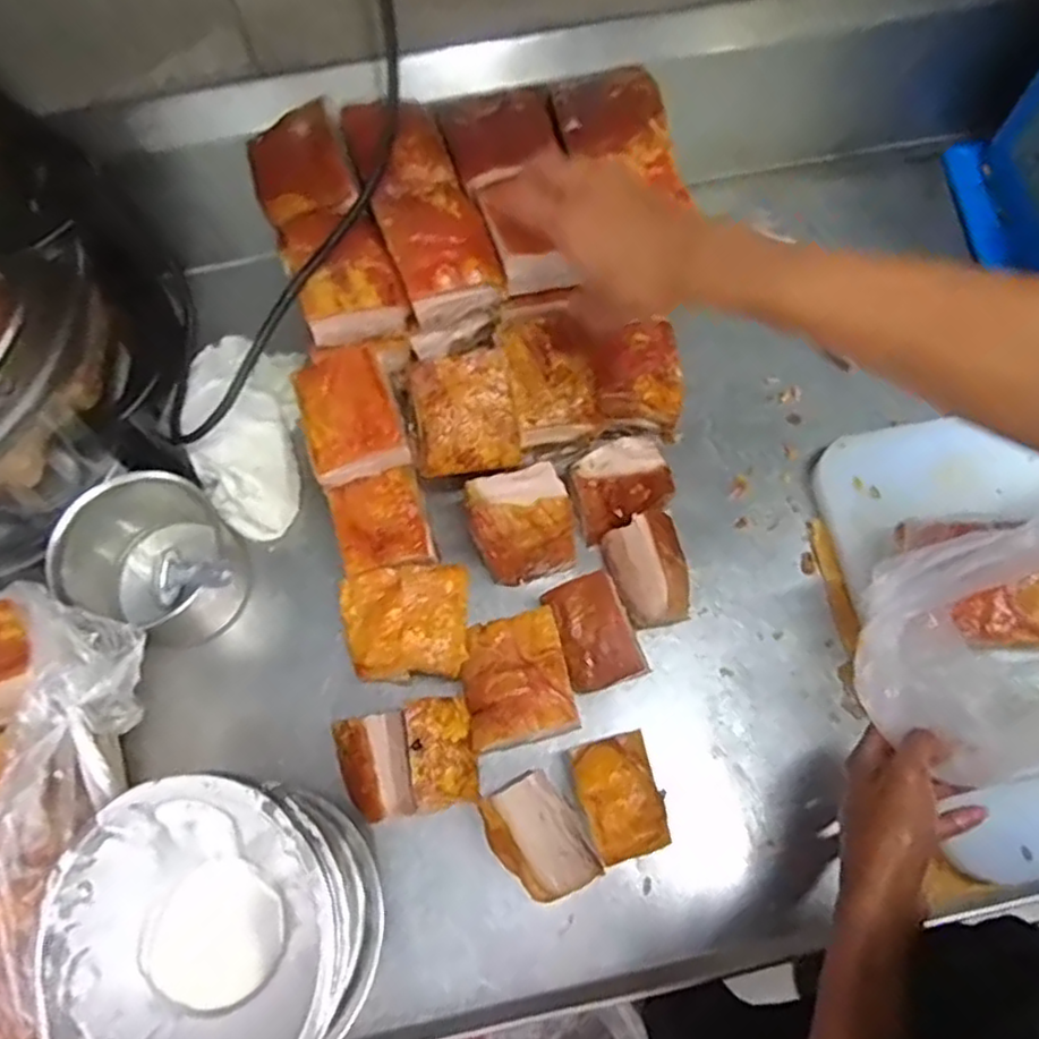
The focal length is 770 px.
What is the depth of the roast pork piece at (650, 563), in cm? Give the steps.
Edge pixels: (634, 516), (671, 625)
Physical size ~ 9.1 cm
Size in the image = sqrt((671 - 634)**2 + (625 - 516)**2) = 115 px
Depth = focal length * physical size / size in the image = 770 * 9.1 / 115 = 60.9 cm
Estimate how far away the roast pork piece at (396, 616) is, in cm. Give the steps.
Edge pixels: (342, 623), (468, 623)
Physical size ~ 9.4 cm
Size in the image = 468 - 342 = 126 px
Depth = focal length * physical size / size in the image = 770 * 9.4 / 126 = 57.4 cm
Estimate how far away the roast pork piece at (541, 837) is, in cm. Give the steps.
Edge pixels: (508, 784), (573, 893)
Physical size ~ 8.8 cm
Size in the image = sqrt((573 - 508)**2 + (893 - 784)**2) = 127 px
Depth = focal length * physical size / size in the image = 770 * 8.8 / 127 = 53.4 cm
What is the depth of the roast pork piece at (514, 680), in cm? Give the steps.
Edge pixels: (500, 619), (529, 743)
Physical size ~ 9.4 cm
Size in the image = sqrt((529 - 500)**2 + (743 - 619)**2) = 127 px
Depth = focal length * physical size / size in the image = 770 * 9.4 / 127 = 57.0 cm
